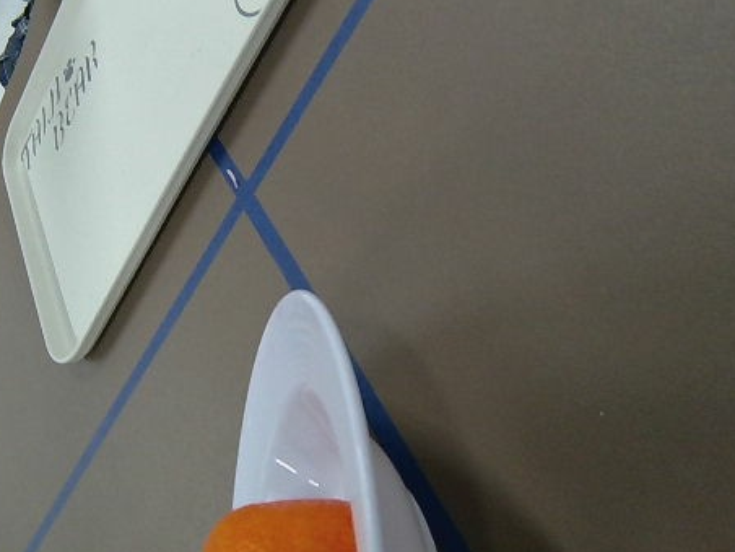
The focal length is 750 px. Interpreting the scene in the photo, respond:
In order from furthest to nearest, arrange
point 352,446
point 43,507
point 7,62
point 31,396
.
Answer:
point 7,62, point 31,396, point 43,507, point 352,446

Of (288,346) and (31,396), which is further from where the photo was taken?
(31,396)

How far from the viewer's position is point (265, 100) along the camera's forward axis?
371 millimetres

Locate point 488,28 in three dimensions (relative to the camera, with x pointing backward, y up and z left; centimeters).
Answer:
(-27.7, 9.0, -4.4)

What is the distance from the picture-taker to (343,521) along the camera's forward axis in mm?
171

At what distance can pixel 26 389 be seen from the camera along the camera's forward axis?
1.728ft

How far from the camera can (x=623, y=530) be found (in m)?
0.215

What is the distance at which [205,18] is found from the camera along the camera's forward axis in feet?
1.385

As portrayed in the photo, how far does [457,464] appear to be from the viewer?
257 millimetres

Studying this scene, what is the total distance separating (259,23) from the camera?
36.2 centimetres

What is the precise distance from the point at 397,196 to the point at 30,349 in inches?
14.19

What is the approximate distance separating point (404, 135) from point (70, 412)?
30.4 cm

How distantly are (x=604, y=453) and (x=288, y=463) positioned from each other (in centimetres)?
10.9

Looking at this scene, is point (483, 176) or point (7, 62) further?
point (7, 62)

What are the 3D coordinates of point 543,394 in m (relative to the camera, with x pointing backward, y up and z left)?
(-0.239, -0.037, -0.055)

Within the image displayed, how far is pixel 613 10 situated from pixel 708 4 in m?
0.030

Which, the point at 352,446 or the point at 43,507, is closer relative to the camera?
the point at 352,446

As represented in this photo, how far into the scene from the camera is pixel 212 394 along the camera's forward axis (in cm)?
36.4

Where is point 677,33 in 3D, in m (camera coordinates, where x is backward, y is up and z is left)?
(-0.227, 0.071, -0.091)

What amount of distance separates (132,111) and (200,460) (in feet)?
0.771

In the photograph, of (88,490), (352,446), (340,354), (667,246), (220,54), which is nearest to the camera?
(352,446)

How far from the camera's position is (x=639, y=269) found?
0.733 ft

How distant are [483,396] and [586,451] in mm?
40
